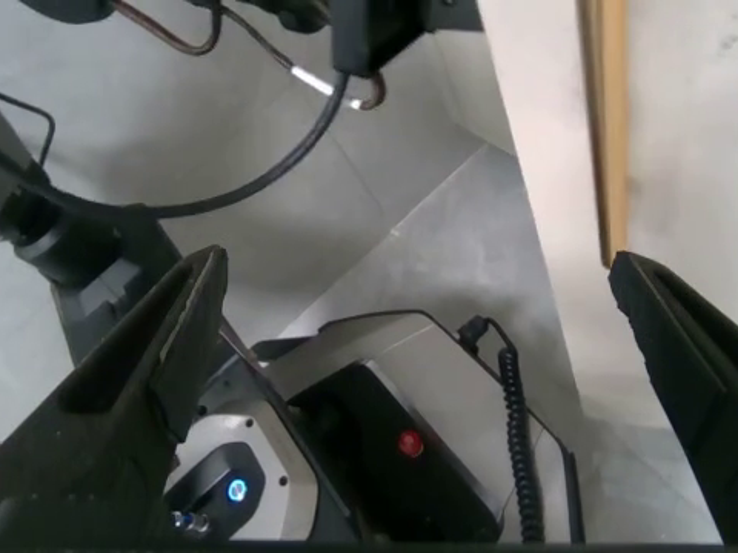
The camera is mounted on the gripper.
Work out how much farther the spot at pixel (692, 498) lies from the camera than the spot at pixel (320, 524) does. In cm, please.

~11.4 centimetres

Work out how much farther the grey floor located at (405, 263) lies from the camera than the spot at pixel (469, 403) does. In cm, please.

~23.3 centimetres

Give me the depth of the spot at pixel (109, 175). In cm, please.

~68.3 centimetres

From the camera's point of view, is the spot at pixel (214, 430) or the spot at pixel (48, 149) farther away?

the spot at pixel (48, 149)

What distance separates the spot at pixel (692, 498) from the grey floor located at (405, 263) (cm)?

~56.6 centimetres

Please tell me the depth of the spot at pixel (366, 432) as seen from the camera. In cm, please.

~73.1 centimetres

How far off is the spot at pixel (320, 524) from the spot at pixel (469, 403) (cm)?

~30.5 centimetres

